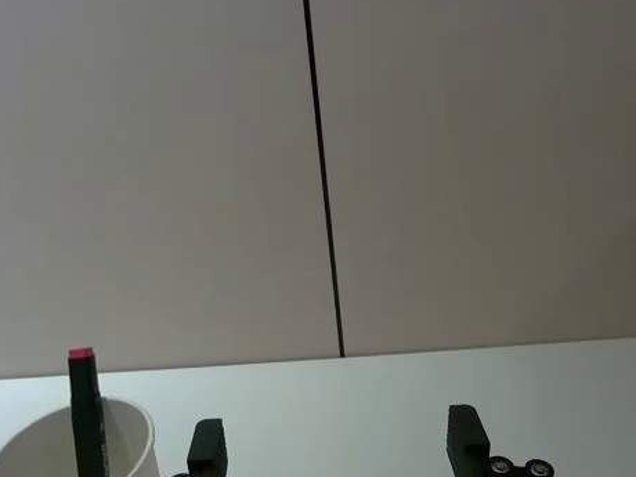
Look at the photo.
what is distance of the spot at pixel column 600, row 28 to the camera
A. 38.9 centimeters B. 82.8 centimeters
A
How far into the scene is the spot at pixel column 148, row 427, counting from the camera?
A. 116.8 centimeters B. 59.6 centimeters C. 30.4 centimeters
C
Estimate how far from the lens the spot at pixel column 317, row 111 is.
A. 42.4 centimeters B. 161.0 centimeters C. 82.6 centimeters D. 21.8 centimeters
A
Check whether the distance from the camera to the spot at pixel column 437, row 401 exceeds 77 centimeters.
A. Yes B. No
B
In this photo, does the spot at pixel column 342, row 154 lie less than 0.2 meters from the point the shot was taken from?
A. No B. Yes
A
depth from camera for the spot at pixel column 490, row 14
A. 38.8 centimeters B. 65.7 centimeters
A
